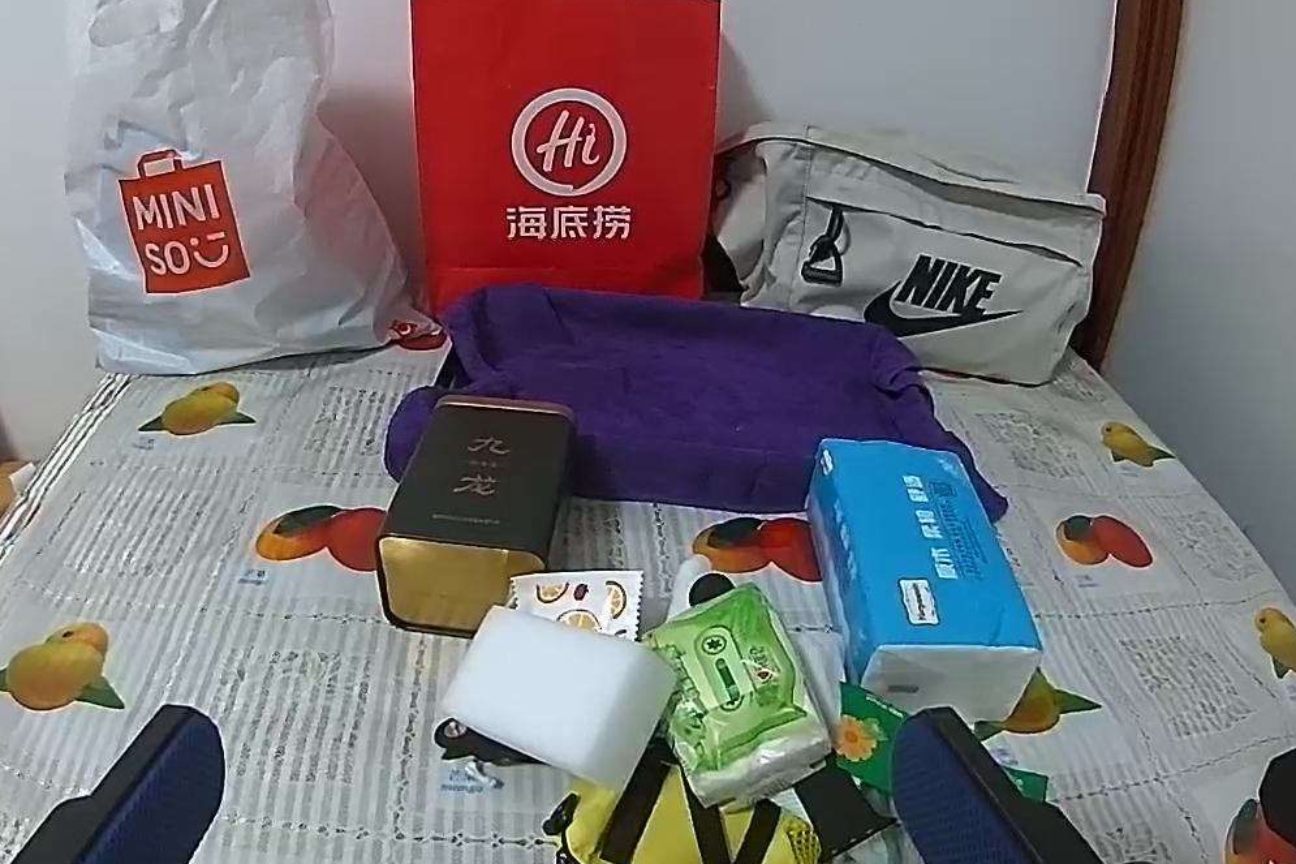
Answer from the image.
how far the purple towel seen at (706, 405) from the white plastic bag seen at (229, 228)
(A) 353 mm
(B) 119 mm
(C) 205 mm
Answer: (A)
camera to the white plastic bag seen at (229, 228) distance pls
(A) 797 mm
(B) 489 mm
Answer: (B)
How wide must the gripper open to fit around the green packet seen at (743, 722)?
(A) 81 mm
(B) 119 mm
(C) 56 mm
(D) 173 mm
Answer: (C)
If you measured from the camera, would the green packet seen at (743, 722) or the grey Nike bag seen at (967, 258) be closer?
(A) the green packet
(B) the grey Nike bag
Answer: (A)
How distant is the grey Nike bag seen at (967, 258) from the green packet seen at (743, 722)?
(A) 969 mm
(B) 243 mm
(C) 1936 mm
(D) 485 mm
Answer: (D)
